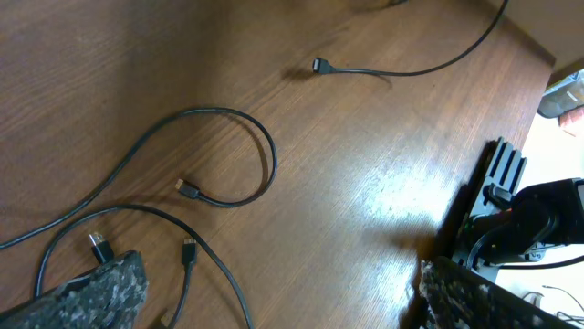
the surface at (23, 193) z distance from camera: 298 millimeters.
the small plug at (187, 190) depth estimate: 338 millimeters.
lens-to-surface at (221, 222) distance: 343 millimeters.
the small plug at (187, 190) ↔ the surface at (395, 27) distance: 473 millimeters.
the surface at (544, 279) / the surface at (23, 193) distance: 2087 millimeters.
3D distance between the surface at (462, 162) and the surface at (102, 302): 527 millimeters.
